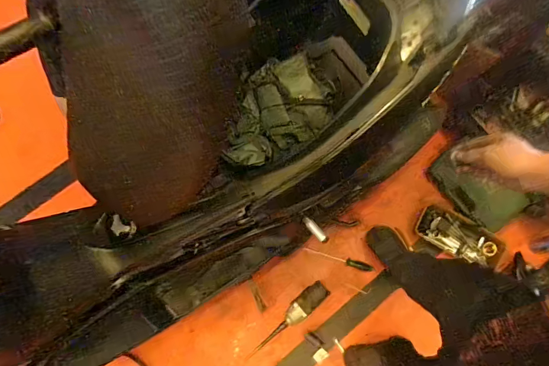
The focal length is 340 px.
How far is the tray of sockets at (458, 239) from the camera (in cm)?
139.5
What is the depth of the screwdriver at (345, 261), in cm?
139.4
